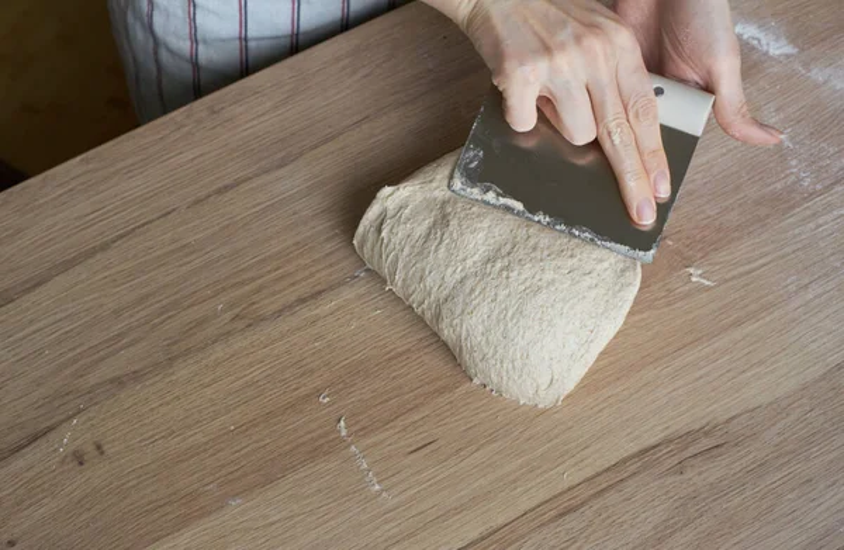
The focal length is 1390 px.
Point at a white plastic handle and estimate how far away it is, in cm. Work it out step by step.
Position in the image: (681, 106)
Opposite edges: (650, 76), (705, 124)
Size in pixels = sqrt((705 - 650)^2 + (124 - 76)^2) = 73 px
Physical size: about 4.3 cm
Depth = focal length * physical size / size in pixels = 1390 * 4.3 / 73 = 81.9 cm
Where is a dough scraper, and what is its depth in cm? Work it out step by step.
Position in the image: (576, 170)
Opposite edges: (449, 182), (691, 159)
Size in pixels = sqrt((691 - 449)^2 + (182 - 159)^2) = 243 px
Physical size: about 14.1 cm
Depth = focal length * physical size / size in pixels = 1390 * 14.1 / 243 = 80.7 cm
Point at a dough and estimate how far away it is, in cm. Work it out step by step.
Position in the image: (498, 286)
Opposite edges: (369, 207), (602, 348)
Size in pixels = sqrt((602 - 369)^2 + (348 - 207)^2) = 272 px
Physical size: about 15.8 cm
Depth = focal length * physical size / size in pixels = 1390 * 15.8 / 272 = 80.7 cm
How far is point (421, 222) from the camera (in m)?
0.832
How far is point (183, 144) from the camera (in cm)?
88.4
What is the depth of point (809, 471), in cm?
80.1
